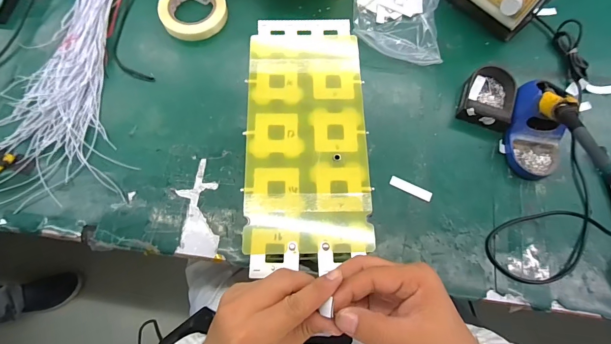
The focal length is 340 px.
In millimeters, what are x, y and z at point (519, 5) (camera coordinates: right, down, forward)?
(324, -252, 515)

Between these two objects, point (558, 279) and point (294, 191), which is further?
point (558, 279)

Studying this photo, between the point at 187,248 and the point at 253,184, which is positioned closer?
the point at 253,184

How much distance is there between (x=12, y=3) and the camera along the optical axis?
60.5 centimetres

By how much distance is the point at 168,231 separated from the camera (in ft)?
1.605

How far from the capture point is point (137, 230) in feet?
1.605

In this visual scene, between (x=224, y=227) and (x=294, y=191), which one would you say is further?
(x=224, y=227)

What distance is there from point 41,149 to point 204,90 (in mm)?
262

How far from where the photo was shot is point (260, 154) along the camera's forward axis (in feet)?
1.260

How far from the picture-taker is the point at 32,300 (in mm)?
1005

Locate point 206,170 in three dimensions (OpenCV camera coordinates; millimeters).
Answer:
(-152, -3, 524)

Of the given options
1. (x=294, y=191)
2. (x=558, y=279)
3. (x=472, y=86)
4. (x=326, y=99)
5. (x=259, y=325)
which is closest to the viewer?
(x=259, y=325)

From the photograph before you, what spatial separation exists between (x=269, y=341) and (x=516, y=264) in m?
0.403

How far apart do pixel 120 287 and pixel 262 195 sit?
1.283 meters

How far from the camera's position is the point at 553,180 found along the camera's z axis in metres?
0.525

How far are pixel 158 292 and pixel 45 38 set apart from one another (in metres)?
1.096

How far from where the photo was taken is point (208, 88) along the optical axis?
0.564m

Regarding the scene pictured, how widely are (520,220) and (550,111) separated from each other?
0.526 feet

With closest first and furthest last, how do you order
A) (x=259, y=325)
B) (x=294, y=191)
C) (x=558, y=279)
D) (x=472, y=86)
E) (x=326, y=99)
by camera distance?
(x=259, y=325)
(x=294, y=191)
(x=326, y=99)
(x=558, y=279)
(x=472, y=86)

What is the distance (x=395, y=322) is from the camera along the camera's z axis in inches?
9.61

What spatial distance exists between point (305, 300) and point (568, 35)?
642mm

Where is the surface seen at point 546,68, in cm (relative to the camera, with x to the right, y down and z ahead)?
(41.3, -17.7, 58.0)

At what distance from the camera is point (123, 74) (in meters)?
0.575
